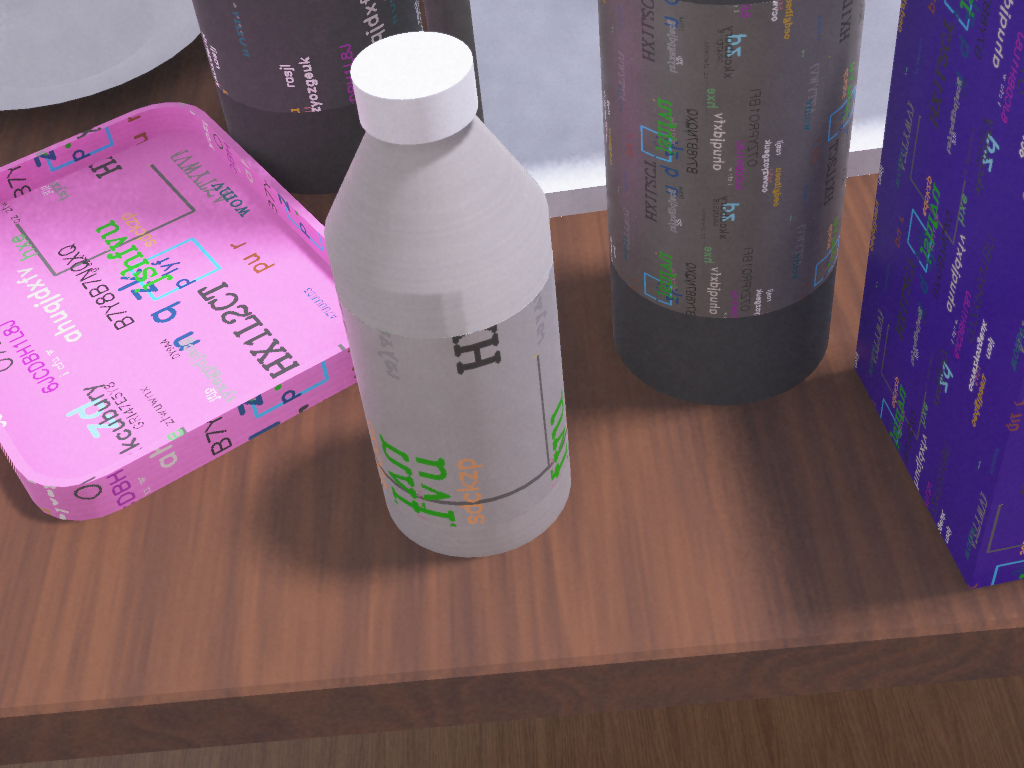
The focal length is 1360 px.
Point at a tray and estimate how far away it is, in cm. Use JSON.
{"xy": [154, 309], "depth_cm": 51.5}
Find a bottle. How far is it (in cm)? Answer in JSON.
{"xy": [449, 306], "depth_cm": 34.9}
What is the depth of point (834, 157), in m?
0.403
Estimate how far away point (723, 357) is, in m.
0.443
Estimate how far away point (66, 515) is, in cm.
44.7
